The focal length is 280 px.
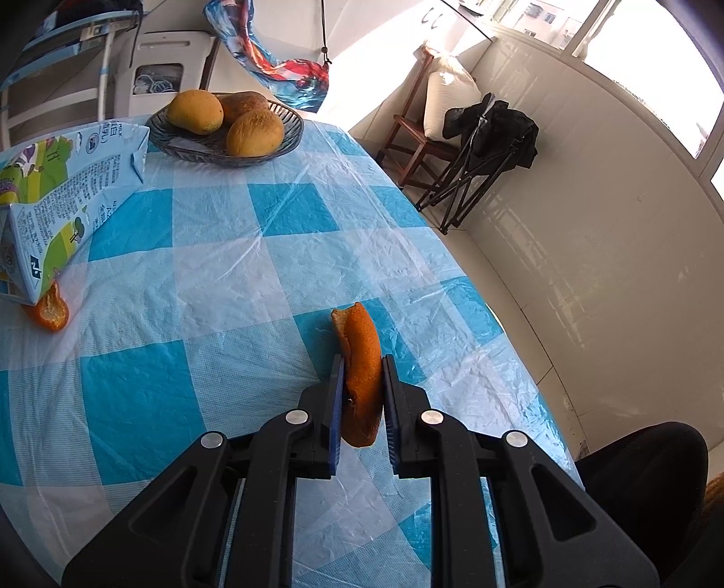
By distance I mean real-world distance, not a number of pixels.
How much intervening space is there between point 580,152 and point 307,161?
1168mm

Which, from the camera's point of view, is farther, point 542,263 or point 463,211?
point 463,211

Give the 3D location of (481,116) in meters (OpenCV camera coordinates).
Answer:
(0.441, -0.646, 0.797)

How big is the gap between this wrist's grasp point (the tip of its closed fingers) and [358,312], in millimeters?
26

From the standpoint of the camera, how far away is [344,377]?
11.0 cm

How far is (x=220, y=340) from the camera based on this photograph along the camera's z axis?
0.365ft

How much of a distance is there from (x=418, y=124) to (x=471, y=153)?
42.3cm

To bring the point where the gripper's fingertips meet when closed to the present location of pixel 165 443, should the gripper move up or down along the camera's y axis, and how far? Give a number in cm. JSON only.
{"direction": "down", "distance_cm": 2.2}

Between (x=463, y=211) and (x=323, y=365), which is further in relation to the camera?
(x=463, y=211)

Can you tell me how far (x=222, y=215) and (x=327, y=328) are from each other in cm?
9.7

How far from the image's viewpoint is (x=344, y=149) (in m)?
0.271

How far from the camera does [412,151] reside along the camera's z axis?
129.3 centimetres

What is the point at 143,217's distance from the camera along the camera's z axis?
0.411ft

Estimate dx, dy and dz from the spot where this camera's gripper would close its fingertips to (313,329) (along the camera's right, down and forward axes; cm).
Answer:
(-2.3, -1.8, 0.5)

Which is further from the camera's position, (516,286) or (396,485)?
(516,286)

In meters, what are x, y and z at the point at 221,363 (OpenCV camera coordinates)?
(-0.059, 0.030, 0.106)

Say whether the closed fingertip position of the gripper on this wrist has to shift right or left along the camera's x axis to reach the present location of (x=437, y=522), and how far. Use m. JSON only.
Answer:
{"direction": "right", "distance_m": 0.017}

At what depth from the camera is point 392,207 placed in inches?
9.23

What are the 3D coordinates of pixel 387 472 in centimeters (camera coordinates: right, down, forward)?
(1.2, 7.9, 10.5)

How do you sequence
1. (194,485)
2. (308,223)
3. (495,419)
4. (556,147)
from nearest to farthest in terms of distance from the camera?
(194,485), (495,419), (308,223), (556,147)

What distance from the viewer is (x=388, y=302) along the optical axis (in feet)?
0.545

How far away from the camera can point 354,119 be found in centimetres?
112.4

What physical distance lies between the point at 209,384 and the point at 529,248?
1276mm

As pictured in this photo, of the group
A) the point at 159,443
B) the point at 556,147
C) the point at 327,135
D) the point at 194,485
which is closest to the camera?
the point at 194,485

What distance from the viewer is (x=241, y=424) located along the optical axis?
0.095 metres

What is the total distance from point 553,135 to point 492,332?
1.197 m

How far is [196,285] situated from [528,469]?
15.0cm
